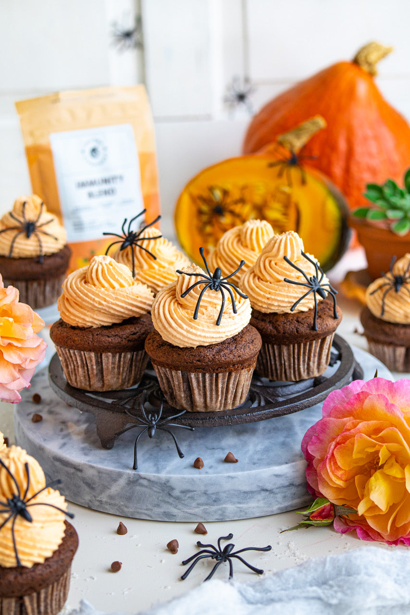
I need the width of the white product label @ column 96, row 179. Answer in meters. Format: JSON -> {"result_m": 0.074}
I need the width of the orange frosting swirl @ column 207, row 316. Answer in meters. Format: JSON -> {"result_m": 0.059}
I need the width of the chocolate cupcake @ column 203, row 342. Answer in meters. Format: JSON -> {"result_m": 0.070}
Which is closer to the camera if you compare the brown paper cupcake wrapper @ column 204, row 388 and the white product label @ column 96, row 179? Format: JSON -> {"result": "brown paper cupcake wrapper"}
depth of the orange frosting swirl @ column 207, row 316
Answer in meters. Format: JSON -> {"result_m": 0.583}
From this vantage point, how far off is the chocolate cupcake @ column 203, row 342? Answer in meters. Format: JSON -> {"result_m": 0.586}
